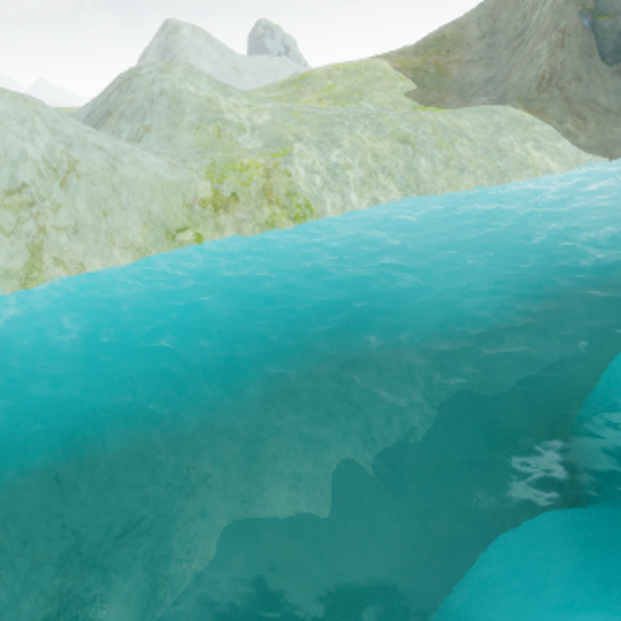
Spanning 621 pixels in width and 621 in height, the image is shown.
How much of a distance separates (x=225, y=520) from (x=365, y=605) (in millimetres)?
4799

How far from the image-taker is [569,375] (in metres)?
27.6

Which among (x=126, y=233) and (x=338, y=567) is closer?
(x=338, y=567)

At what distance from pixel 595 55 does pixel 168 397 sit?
35.7 m

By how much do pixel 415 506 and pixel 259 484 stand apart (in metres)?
6.01

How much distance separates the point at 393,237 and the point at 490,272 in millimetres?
4639

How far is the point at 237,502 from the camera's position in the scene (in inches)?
819

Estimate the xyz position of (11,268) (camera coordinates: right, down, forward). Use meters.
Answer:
(-11.63, -1.72, 24.20)

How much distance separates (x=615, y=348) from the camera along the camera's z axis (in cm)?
3050

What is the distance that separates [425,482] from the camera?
25.4 metres

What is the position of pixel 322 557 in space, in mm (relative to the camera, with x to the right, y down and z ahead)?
(250, 7096, 20569)

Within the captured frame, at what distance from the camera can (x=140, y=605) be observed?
61.2 feet

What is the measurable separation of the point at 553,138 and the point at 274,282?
20.8 m

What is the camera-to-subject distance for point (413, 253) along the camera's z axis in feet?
99.7

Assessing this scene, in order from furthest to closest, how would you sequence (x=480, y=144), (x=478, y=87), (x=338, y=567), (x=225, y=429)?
(x=478, y=87) > (x=480, y=144) > (x=225, y=429) > (x=338, y=567)

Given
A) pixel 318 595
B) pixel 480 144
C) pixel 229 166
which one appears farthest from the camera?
pixel 480 144

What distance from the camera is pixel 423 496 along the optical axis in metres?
24.8

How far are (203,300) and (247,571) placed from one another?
10.3m

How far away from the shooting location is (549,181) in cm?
3491

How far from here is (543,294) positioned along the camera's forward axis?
3069 cm

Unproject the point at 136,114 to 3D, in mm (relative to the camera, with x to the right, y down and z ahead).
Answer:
(-9635, -10918, 33878)

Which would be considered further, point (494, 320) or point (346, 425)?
point (494, 320)

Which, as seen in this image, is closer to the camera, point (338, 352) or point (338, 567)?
point (338, 567)
